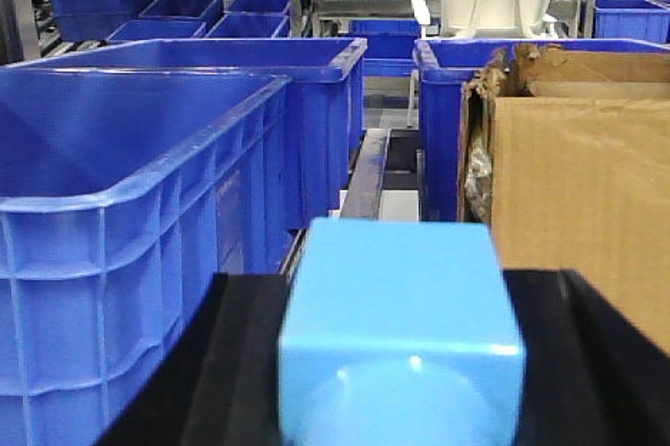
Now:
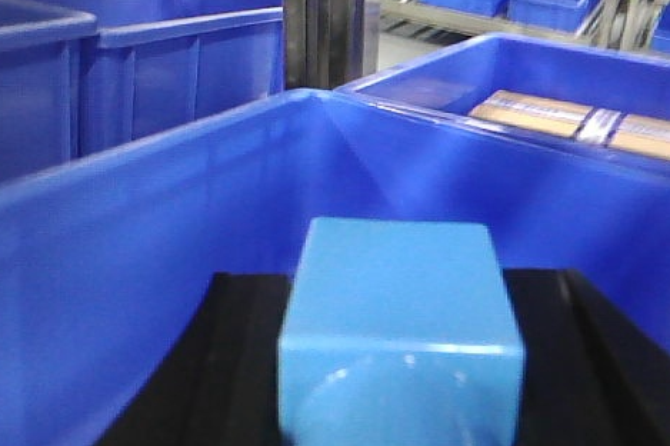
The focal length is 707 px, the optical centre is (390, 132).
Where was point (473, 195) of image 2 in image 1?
[124, 124]
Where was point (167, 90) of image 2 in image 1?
out of view
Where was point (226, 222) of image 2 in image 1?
out of view
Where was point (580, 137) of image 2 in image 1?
hidden
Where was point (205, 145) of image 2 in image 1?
out of view
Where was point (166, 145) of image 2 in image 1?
out of view
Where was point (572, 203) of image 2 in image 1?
[199, 109]
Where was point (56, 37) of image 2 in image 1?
out of view
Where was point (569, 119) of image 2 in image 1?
hidden
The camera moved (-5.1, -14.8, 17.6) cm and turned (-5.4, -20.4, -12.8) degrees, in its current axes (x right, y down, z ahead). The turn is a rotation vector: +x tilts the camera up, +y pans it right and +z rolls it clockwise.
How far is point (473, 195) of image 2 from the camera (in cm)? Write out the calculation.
Same point in image 1: (124, 124)
Lens distortion: small
Without the rotation = (124, 124) rotated by (5.4, 20.4, 12.8) degrees = (400, 31)
Shift in y = 31 - 195 = -164 px
Pixels from centre = 31 - 132 = -101 px
Depth = (focal length × move down - pixels from centre × move ahead) / shift = (707 × (-14.8) - (-101) × 17.6) / (-164) = (-10463.6 - (-1777.6)) / (-164) = -8686 / (-164) = 53.0 cm
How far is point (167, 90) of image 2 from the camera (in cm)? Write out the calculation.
Same point in image 1: out of view, so can't triangulate
Depth ≈ 73.0 cm
